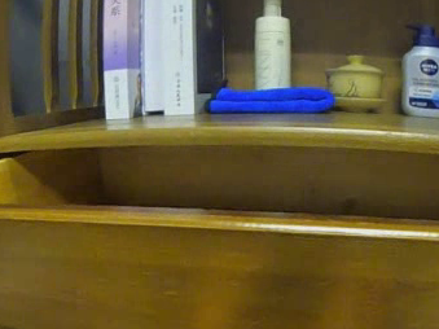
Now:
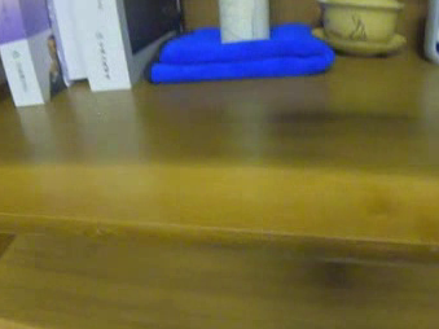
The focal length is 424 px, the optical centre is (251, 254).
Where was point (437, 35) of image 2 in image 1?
[409, 92]
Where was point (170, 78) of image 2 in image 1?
[222, 109]
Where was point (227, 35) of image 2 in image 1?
[261, 87]
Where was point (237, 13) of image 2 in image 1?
[268, 76]
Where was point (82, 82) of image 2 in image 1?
[157, 112]
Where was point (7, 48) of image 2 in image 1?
[110, 74]
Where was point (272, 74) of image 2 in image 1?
[293, 110]
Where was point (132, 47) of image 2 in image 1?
[197, 89]
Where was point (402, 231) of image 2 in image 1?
[377, 134]
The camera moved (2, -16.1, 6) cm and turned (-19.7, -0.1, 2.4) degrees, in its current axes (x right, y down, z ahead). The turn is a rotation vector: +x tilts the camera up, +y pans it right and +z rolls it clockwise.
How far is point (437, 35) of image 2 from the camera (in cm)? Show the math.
Match in image 1: (409, 92)
Lens distortion: too large to triangulate
Depth ≈ 29.4 cm
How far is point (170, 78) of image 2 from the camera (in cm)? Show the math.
Match in image 1: (222, 109)
Lens distortion: too large to triangulate
Depth ≈ 28.0 cm
